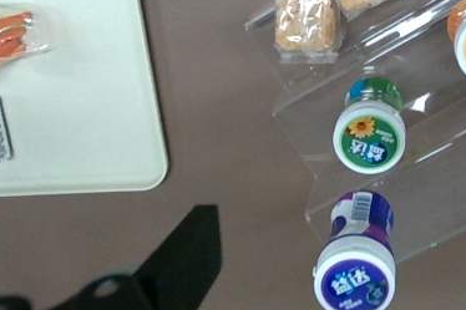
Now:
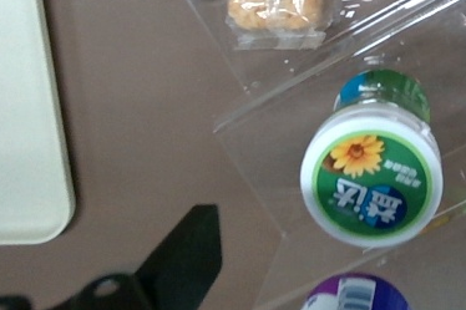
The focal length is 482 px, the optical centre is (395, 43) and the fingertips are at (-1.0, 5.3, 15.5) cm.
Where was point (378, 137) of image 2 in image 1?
[372, 118]
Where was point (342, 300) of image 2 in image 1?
[355, 202]
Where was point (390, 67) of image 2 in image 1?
[379, 74]
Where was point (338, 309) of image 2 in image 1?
[353, 205]
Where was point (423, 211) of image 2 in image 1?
[395, 154]
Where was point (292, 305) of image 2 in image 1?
[327, 208]
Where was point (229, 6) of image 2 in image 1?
[276, 36]
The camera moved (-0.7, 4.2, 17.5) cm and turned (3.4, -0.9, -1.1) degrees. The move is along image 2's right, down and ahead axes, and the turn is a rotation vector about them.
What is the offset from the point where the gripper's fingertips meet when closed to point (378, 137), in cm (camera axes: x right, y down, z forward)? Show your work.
Match in image 1: (372, 118)
Lens distortion: small, but the shift is too small to rely on once the turn is undone
Depth ~ 17.7 cm
Right of the camera = (x - centre x) * depth / focal length = (378 - 395) * 17.7 / 482 = -0.6 cm
Down from the camera = (y - centre y) * depth / focal length = (137 - 43) * 17.7 / 482 = 3.5 cm
Offset = (right, down, depth) - fingertips = (-0.6, 3.5, 17.7) - (-1.0, 5.3, 15.5) = (0.4, -1.8, 2.2) cm
Between the fingers? no
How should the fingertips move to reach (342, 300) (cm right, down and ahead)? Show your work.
Match in image 1: (355, 202)
Lens distortion: small
Without the rotation = (355, 202) rotated by (-3.4, 0.9, 1.1) degrees = (358, 233)
Parallax in y = 233 - 300 = -67 px
Pixels from centre = 233 - 43 = 190 px
Depth = (focal length * move down - pixels from centre * move ahead) / parallax = (482 * 4.2 - 190 * 17.5) / (-67) = (2024.4 - 3325) / (-67) = -1300.6 / (-67) = 19.4 cm
Right of the camera ~ -2.2 cm
Down from the camera ~ 10.5 cm
Offset = (right, down, depth) - fingertips = (-2.2, 10.5, 19.4) - (-1.0, 5.3, 15.5) = (-1.2, 5.2, 3.9) cm
Between the fingers? no
